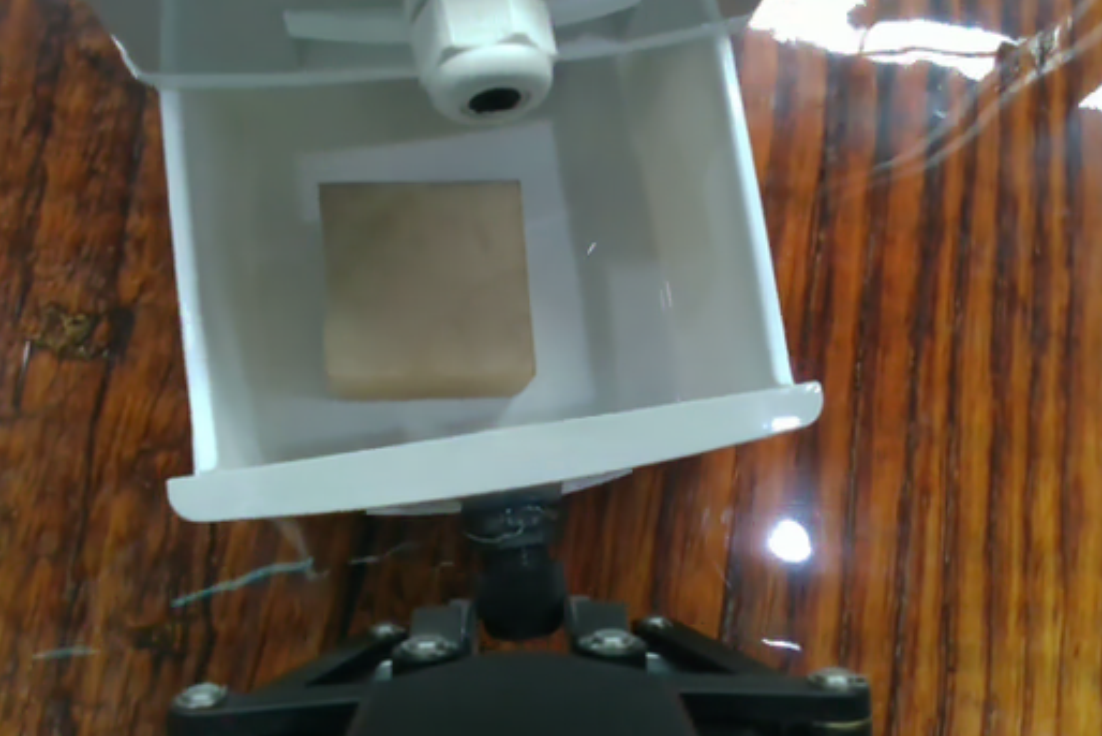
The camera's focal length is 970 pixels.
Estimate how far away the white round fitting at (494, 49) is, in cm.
18.9
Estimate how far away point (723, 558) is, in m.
0.344
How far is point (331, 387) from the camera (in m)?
0.277
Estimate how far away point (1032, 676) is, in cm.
35.0
